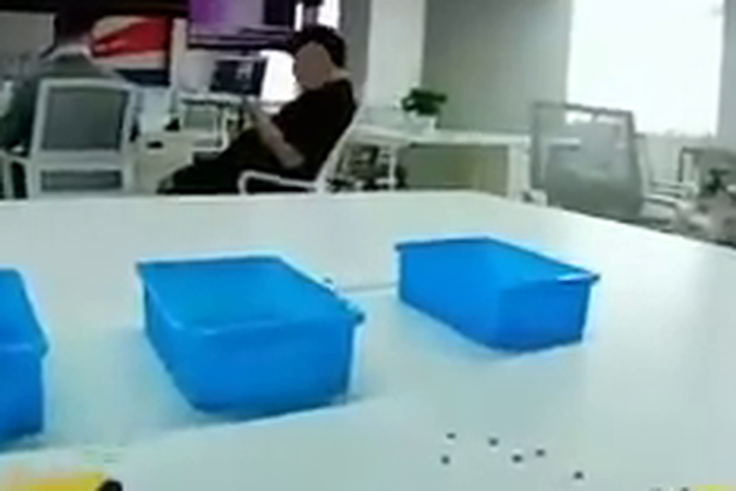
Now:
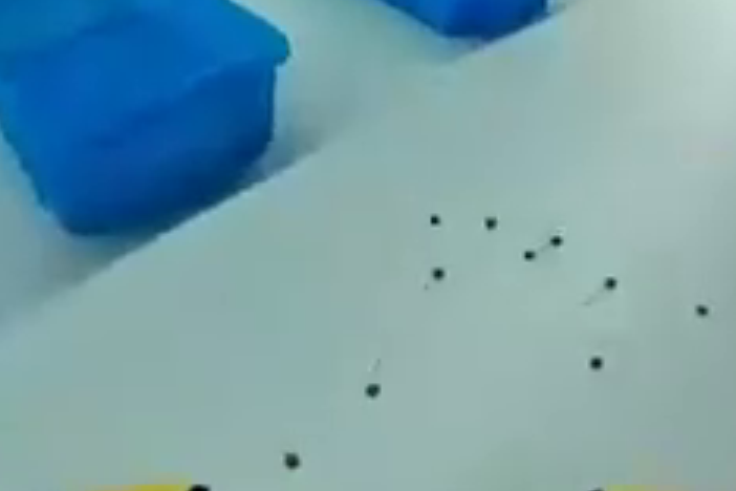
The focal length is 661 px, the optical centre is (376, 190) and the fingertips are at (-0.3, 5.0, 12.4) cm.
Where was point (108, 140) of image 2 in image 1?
[230, 345]
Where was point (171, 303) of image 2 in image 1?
[256, 450]
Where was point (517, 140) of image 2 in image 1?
[529, 404]
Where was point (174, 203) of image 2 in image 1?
[272, 402]
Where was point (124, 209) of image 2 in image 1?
[235, 398]
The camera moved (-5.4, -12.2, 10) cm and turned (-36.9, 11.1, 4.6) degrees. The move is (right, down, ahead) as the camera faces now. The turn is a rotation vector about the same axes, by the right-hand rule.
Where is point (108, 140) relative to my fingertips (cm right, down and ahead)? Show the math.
Same point in image 1: (230, 345)
Lens distortion: significant, but it mostly cancels in the depth
Without the rotation = (230, 345) rotated by (36.9, -11.1, -4.6) degrees = (66, -86)
Disparity in y = -86 - 140 = -226 px
Pixels from centre = -86 - 190 = -276 px
Depth = (focal length × move down - pixels from centre × move ahead) / disparity = (661 × (-12.2) - (-276) × 10) / (-226) = (-8064.2 - (-2760)) / (-226) = -5304.2 / (-226) = 23.5 cm
Right of the camera ≈ -10.1 cm
Down from the camera ≈ -1.9 cm
Offset = (right, down, depth) - fingertips = (-10.1, -1.9, 23.5) - (-0.3, 5.0, 12.4) = (-9.8, -6.9, 11.1) cm
Would the fingertips close on that exact spot? no
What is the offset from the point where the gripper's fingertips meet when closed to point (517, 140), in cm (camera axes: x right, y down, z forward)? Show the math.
Same point in image 1: (529, 404)
Lens distortion: too large to triangulate
Depth ≈ 33.3 cm
Right of the camera = (x - centre x) × depth / focal length = (517 - 376) × 33.3 / 661 = 7.1 cm
Down from the camera = (y - centre y) × depth / focal length = (140 - 190) × 33.3 / 661 = -2.5 cm
Offset = (right, down, depth) - fingertips = (7.1, -2.5, 33.3) - (-0.3, 5.0, 12.4) = (7.4, -7.5, 20.9) cm
Would the fingertips close on that exact spot? no
